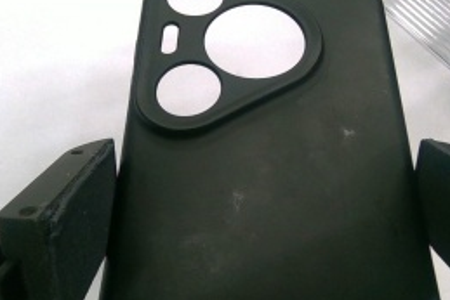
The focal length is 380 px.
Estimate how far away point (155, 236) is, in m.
0.079
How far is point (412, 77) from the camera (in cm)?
27.9
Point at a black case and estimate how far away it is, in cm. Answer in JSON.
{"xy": [270, 267], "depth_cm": 7.5}
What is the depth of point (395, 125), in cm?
9.1
